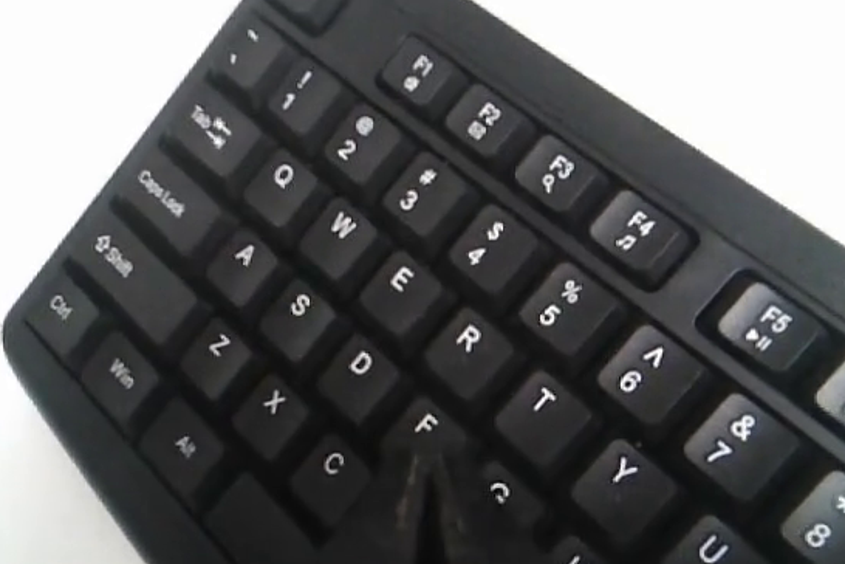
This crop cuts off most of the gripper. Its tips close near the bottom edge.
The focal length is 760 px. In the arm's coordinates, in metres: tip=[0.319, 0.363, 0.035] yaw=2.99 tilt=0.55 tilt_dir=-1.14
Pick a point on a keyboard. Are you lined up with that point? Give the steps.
Keyboard: pixel (383, 225)
Going straight down, the gripper lands at: (470, 522)
Offset right in the picture ≈ -0.022 m
Offset up in the picture ≈ 0.061 m
Picture right, in the arm's axes = (cos(yaw), sin(yaw)) = (cos(2.99), sin(2.99)) = (-0.989, 0.151)
Picture up, in the arm's axes = (-sin(yaw), cos(yaw)) = (-0.151, -0.989)
Move = offset right × picture right + offset up × picture up = -0.022 × (-0.989, 0.151) + 0.061 × (-0.151, -0.989) = (0.013, -0.064) m
Target = tip + move = (0.319, 0.363) + (0.013, -0.064) = (0.332, 0.299) m
Distance to move = √(0.013² + (-0.064)²) = 0.065 m
Lined up (within 0.02 m)? 0.065 ≥ 0.02, so no
